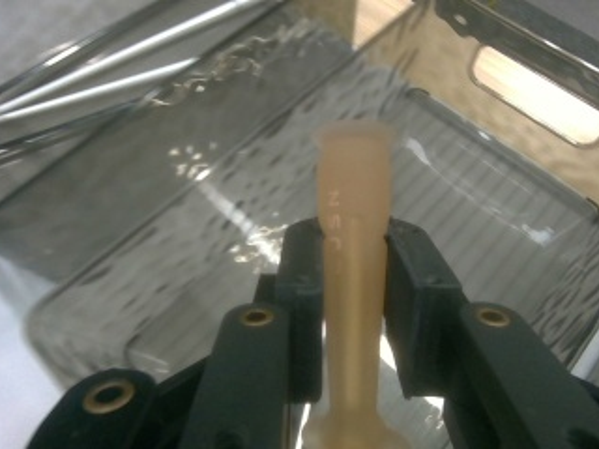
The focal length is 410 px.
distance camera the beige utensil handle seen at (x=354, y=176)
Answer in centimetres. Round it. 9 cm
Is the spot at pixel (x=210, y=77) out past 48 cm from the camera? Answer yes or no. No
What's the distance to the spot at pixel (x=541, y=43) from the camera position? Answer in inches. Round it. 8 in
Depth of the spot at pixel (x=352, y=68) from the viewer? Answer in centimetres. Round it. 21 cm
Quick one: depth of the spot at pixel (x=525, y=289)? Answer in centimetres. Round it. 22 cm
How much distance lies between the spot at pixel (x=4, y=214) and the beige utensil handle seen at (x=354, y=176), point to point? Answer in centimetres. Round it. 16 cm
